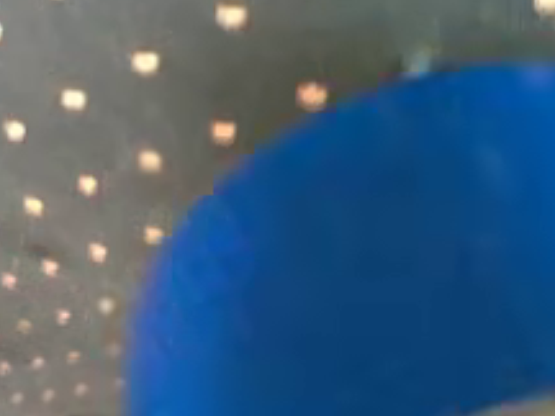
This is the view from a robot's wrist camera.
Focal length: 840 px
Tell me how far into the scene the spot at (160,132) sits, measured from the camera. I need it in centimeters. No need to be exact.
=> about 15 cm
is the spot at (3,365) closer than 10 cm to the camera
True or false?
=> false
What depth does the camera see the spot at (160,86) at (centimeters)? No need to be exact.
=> about 14 cm
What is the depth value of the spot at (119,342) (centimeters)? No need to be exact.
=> about 23 cm
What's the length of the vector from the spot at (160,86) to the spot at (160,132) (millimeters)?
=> about 12 mm
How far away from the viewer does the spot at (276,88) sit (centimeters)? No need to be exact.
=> about 13 cm
